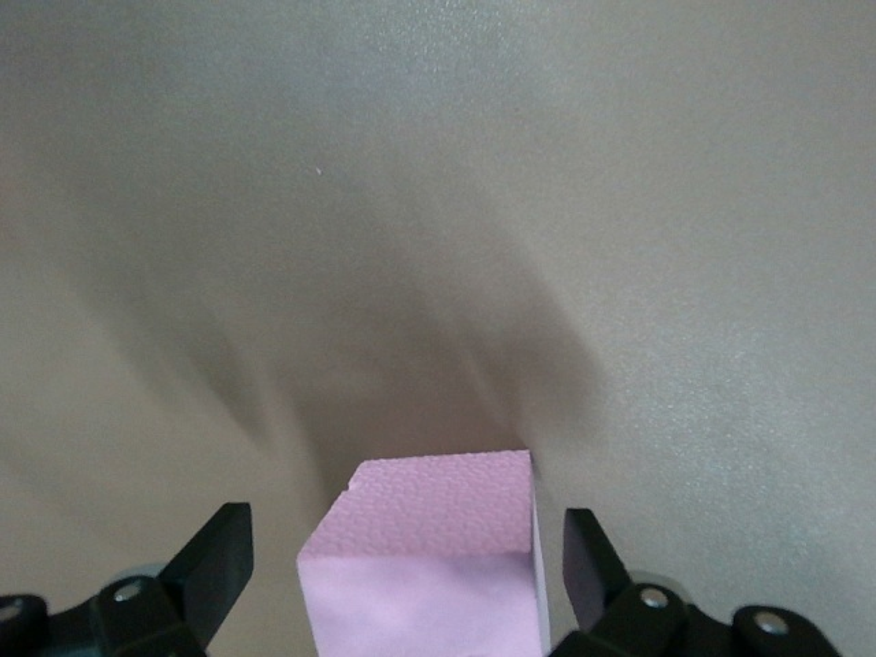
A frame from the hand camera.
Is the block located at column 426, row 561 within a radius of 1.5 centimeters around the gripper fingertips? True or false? false
